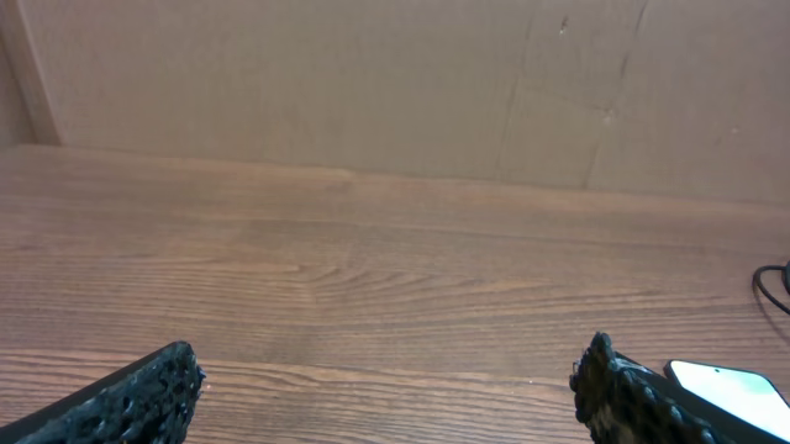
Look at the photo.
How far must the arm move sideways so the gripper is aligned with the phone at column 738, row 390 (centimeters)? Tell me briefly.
About 26.0 cm right.
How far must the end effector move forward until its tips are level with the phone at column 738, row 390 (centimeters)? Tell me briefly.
I'd say 14.4 cm.
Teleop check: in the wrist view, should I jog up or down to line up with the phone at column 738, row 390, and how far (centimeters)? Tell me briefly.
Looks like 17.5 cm down.
